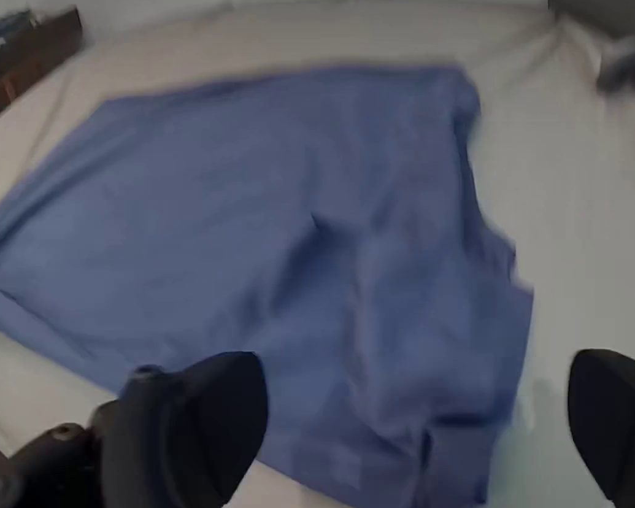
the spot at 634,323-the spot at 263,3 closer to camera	spot at 634,323
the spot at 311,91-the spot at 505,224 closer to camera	spot at 505,224
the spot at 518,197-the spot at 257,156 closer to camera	spot at 518,197
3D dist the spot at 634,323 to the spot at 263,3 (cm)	108
